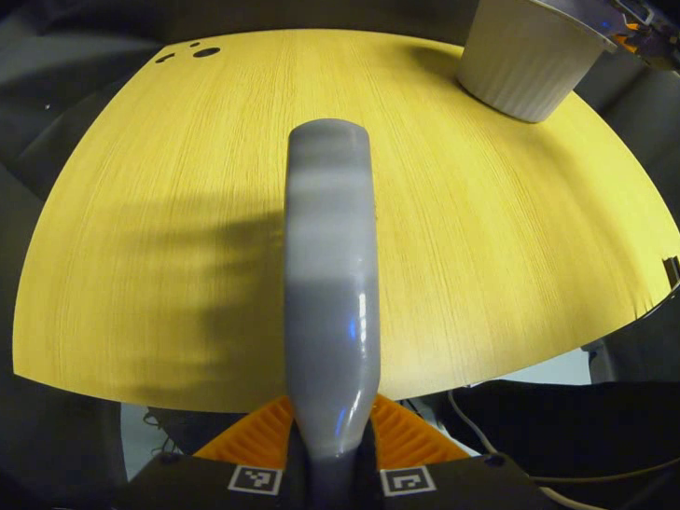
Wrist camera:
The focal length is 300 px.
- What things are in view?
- A table, a white ribbed container, a grey object, gripper fingers and cables
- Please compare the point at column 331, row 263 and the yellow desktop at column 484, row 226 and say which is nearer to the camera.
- The point at column 331, row 263.
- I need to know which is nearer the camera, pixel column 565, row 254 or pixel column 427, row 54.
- Pixel column 565, row 254.
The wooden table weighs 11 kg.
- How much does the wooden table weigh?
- The wooden table weighs 11 kg.
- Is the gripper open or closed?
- Closed around a grey object
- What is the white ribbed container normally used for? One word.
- Holding
